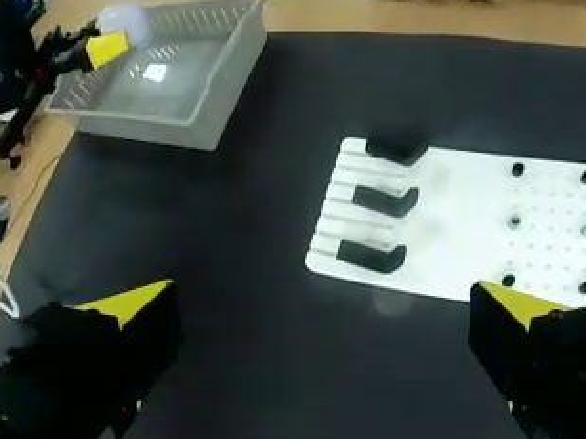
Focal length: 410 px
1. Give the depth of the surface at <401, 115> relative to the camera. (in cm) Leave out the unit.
45.0
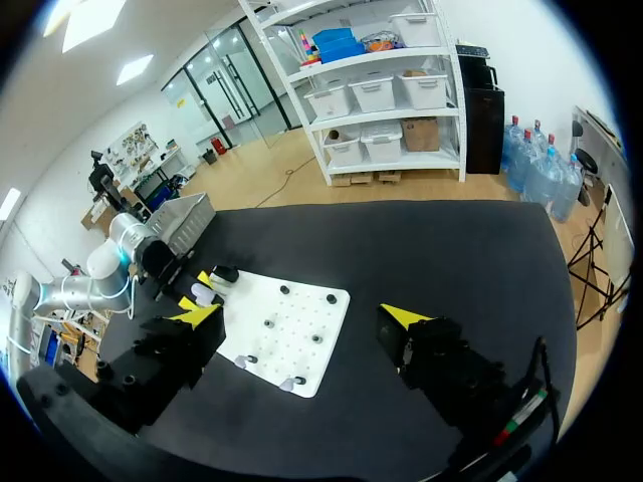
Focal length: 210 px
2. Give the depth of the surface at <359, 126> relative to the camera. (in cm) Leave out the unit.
150.9
